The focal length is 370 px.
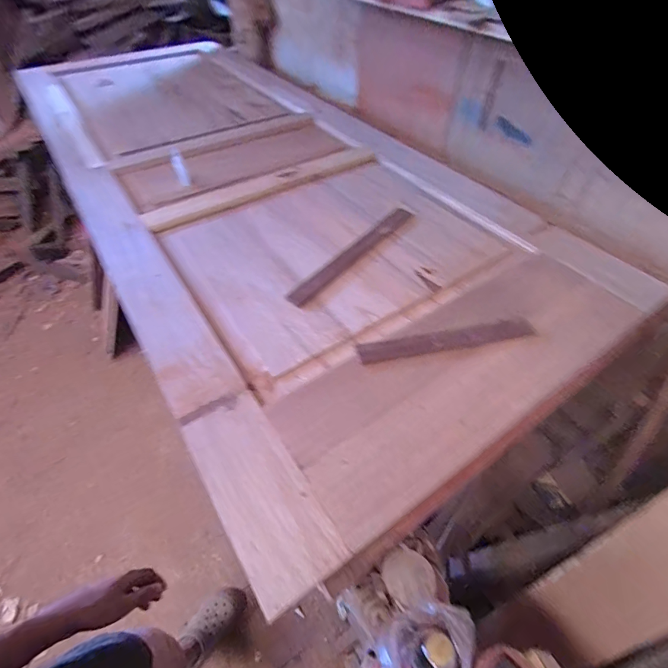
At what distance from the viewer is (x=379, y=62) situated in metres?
1.316

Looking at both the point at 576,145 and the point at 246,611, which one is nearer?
the point at 576,145

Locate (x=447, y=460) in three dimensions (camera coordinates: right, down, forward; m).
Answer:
(0.142, 0.159, 0.457)

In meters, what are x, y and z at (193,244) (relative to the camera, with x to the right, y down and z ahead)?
(-0.317, -0.200, 0.840)

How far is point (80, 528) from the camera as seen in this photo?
1445mm

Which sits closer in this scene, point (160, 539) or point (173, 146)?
point (173, 146)

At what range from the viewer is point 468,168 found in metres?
1.177

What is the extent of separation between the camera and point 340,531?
1.329ft

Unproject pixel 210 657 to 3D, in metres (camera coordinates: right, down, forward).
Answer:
(-0.378, 0.993, 1.118)

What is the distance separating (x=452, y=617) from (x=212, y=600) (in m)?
1.072

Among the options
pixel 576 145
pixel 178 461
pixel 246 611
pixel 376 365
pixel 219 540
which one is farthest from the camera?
pixel 178 461

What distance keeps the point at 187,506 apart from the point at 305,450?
50.42 inches

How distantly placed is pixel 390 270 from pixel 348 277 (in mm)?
83

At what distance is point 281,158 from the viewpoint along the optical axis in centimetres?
114.7

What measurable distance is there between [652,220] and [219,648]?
170.1 cm

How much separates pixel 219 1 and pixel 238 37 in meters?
0.189

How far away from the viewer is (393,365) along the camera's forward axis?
550 millimetres

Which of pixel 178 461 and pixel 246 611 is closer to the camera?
pixel 246 611

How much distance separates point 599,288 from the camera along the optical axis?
660 millimetres

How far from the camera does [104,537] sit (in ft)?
4.657

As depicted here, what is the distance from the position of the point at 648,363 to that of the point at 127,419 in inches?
79.49

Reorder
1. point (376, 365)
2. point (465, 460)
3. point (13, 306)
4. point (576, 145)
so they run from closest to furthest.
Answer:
point (465, 460) < point (376, 365) < point (576, 145) < point (13, 306)

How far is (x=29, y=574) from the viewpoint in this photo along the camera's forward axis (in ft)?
4.298
